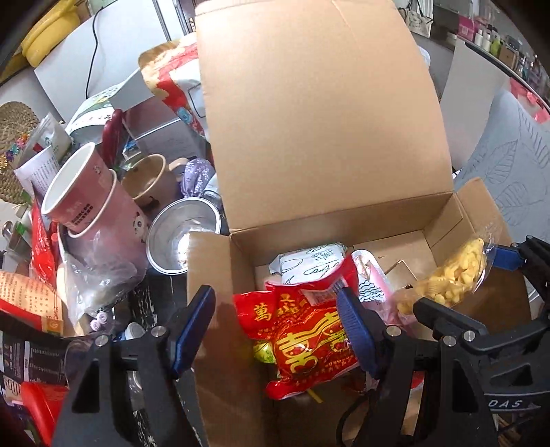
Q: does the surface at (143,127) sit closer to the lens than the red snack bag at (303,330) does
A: no
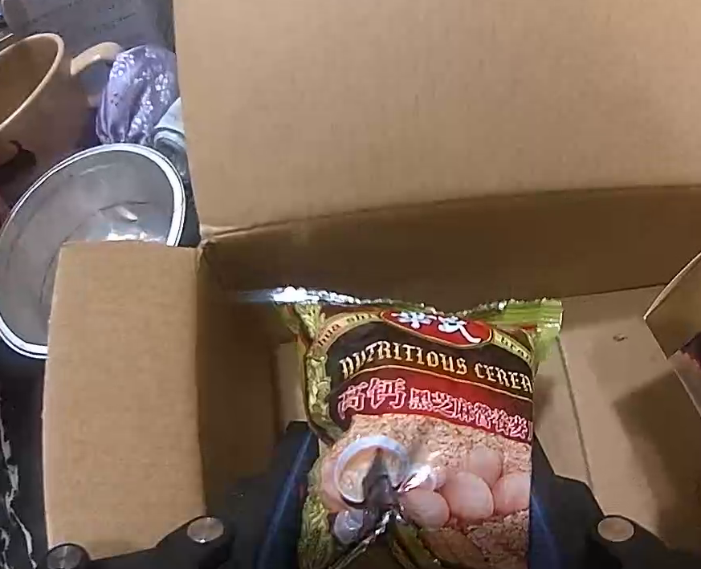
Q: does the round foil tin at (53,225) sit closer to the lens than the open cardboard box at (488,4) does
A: no
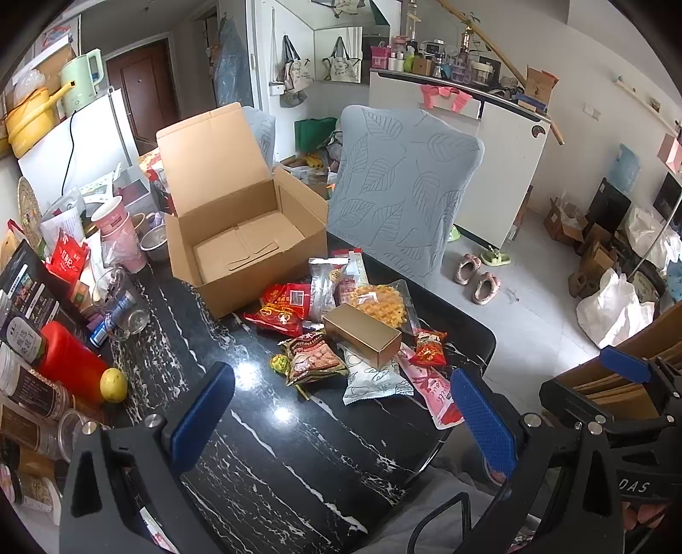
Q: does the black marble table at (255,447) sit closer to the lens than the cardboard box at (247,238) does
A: yes
